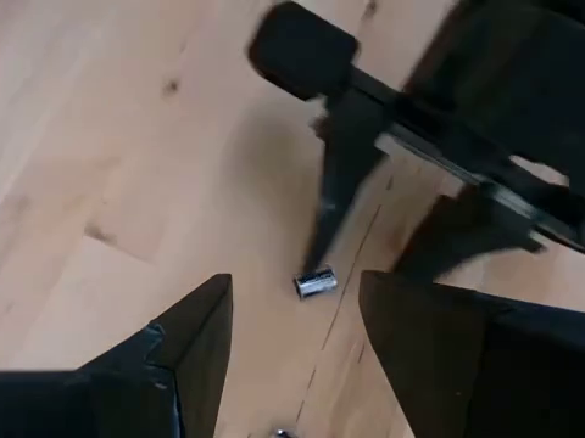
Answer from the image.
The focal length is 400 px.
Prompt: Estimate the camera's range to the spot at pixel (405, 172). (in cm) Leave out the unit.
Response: 24.8

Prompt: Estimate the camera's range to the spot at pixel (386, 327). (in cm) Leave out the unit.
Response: 8.8

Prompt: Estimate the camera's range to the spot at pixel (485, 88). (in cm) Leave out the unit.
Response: 12.5

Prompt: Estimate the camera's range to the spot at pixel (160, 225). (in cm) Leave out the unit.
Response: 20.6

